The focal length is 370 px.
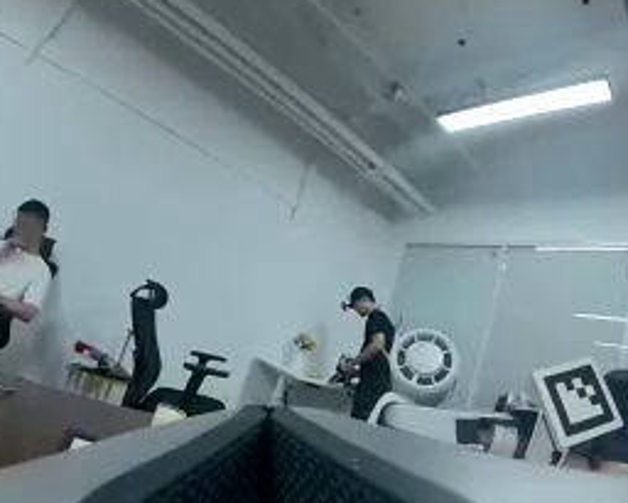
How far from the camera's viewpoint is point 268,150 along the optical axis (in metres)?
3.235

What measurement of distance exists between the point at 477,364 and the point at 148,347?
8.459 ft

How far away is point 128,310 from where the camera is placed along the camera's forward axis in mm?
2448

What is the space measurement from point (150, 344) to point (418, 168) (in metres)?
3.430

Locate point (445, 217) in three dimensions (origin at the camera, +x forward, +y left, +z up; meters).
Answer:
(3.873, -1.397, 0.355)

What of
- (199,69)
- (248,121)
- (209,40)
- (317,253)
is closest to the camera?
(209,40)

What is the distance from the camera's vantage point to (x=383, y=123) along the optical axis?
3.836m

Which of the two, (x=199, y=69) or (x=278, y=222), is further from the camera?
(x=278, y=222)

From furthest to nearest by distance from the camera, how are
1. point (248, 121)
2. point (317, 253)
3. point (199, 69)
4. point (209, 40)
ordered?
point (317, 253)
point (248, 121)
point (199, 69)
point (209, 40)

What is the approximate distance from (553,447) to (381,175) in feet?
11.199

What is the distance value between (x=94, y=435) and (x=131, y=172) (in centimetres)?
229.8

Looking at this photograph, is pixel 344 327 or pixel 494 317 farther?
pixel 344 327

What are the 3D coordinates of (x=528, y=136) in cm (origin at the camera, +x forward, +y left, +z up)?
(339.1, -215.6, 111.4)

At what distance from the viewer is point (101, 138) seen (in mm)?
2276

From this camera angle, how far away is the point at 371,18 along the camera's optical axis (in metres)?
2.950

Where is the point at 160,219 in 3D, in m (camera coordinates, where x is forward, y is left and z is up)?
(2.592, 1.138, 0.235)

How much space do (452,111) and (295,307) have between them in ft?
6.984

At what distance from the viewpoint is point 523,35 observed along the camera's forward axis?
2567 mm

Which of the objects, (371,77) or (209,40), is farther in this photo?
(371,77)

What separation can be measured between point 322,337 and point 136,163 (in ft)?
7.725

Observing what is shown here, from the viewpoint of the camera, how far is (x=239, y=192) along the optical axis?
3.034 meters

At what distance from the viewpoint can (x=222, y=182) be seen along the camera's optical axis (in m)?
2.926

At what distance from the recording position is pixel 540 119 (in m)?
3.240
